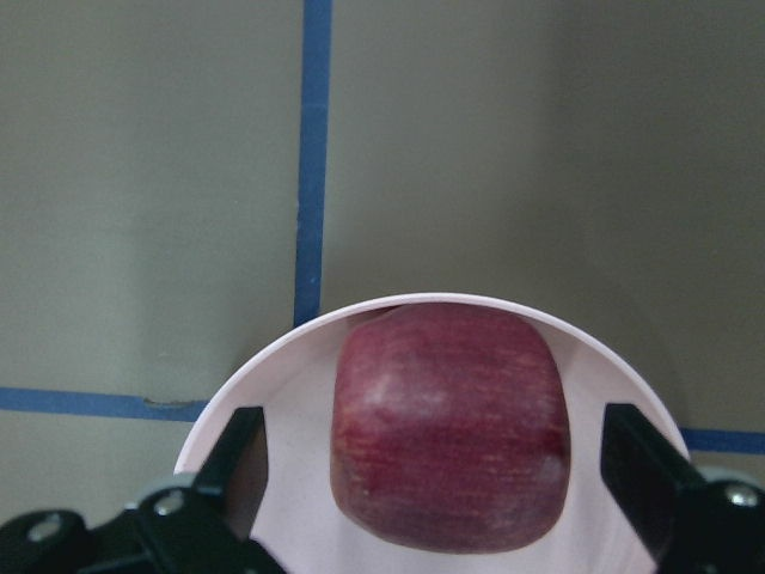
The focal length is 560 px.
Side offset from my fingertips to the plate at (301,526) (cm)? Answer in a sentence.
I need to move sideways to line up with the plate at (301,526), and the move is 4.9 cm left.
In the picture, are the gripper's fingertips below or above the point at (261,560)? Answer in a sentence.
In the picture, the gripper's fingertips are above the point at (261,560).
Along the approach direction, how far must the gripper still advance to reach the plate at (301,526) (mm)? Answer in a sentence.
In the gripper's forward direction, the gap from the tips to the plate at (301,526) measures 53 mm.
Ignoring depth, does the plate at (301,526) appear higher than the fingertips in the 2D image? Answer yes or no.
No.
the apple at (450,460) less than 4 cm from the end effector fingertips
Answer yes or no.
yes
